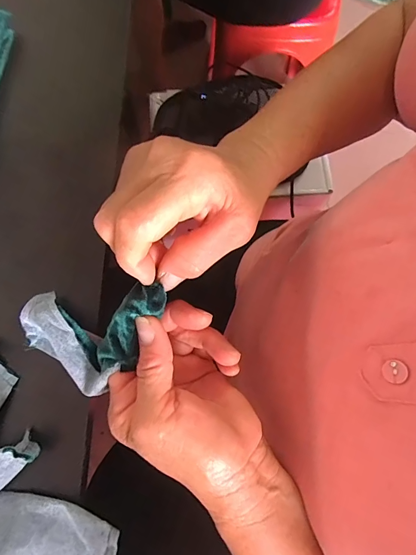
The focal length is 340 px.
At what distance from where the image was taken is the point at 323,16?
74.4cm

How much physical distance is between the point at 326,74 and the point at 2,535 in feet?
1.301

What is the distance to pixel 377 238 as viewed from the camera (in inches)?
8.26

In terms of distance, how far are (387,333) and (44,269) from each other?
258mm

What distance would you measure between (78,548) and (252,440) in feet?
0.438

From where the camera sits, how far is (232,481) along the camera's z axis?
198 mm

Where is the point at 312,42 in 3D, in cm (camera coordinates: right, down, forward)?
(23.5, -52.9, 77.4)

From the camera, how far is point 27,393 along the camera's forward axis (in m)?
0.268

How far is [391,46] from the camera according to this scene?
27.3 centimetres

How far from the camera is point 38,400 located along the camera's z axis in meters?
0.270

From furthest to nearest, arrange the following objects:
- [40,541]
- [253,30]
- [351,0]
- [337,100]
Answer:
[351,0]
[253,30]
[337,100]
[40,541]

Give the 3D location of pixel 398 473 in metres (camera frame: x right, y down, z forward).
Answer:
(0.096, 0.099, 0.173)

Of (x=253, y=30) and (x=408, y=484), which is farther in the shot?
(x=253, y=30)

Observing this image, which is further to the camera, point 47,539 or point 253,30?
point 253,30

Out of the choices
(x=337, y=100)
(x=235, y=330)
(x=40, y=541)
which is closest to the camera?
(x=40, y=541)

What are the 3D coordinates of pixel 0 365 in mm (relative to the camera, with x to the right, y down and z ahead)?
(-150, 63, 247)

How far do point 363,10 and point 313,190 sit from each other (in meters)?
1.199

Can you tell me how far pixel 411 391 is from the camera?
0.178 meters

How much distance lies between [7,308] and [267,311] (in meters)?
0.214

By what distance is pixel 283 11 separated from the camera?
67.3 centimetres

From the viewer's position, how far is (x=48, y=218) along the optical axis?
29.0 centimetres

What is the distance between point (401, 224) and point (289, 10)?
0.679m

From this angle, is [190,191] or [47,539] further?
[47,539]
